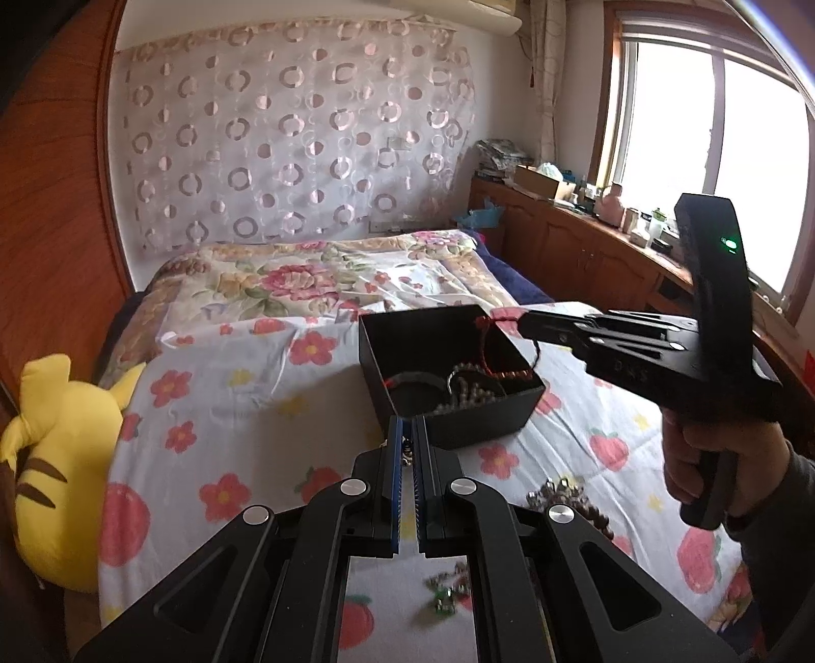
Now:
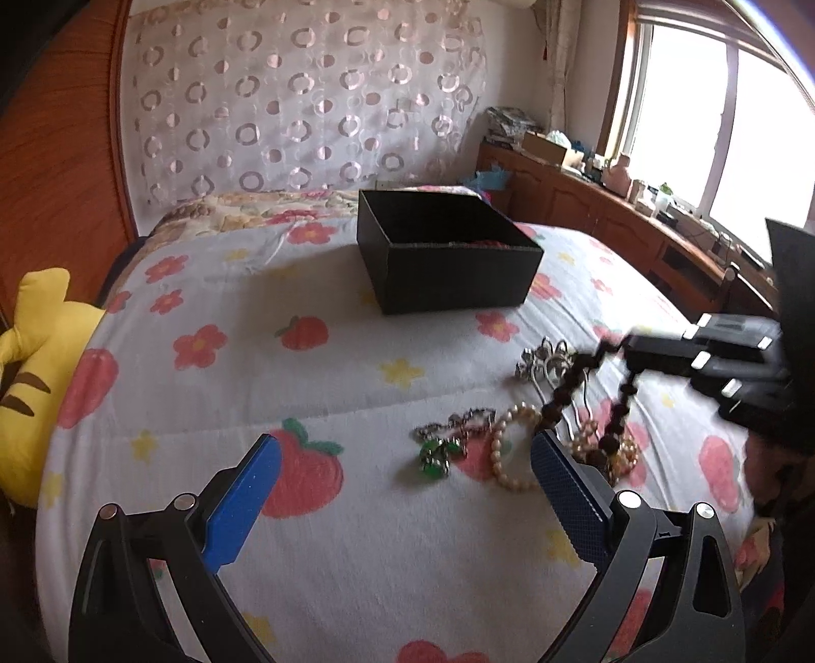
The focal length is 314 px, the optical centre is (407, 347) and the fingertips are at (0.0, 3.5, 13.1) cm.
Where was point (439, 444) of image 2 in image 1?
[448, 593]
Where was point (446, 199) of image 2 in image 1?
[446, 314]
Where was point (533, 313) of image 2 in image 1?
[532, 437]
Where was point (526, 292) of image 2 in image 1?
[526, 419]
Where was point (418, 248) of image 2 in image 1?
[423, 416]
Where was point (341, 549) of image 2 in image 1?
out of view
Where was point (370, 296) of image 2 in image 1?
[378, 436]
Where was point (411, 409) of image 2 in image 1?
[423, 561]
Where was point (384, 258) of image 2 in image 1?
[391, 421]
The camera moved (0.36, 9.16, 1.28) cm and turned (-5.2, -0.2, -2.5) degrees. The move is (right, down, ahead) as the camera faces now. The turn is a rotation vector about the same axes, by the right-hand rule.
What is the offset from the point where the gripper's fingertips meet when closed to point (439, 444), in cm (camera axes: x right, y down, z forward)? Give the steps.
Same point in image 1: (448, 593)
Lens distortion: too large to triangulate
Depth by eye ≈ 15.1 cm
Right of the camera ≈ 1.6 cm
Down from the camera ≈ 4.9 cm
Offset = (right, down, depth) - fingertips = (1.6, 4.9, 15.1) - (0.0, 3.5, 13.1) = (1.6, 1.4, 2.0) cm
Between the fingers? no
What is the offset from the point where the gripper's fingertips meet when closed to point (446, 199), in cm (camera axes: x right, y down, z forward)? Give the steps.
Same point in image 1: (446, 314)
Lens distortion: too large to triangulate
Depth by eye ≈ 29.6 cm
Right of the camera ≈ 4.1 cm
Down from the camera ≈ -15.1 cm
Offset = (right, down, depth) - fingertips = (4.1, -15.1, 29.6) - (0.0, 3.5, 13.1) = (4.1, -18.6, 16.5) cm
Between the fingers? no
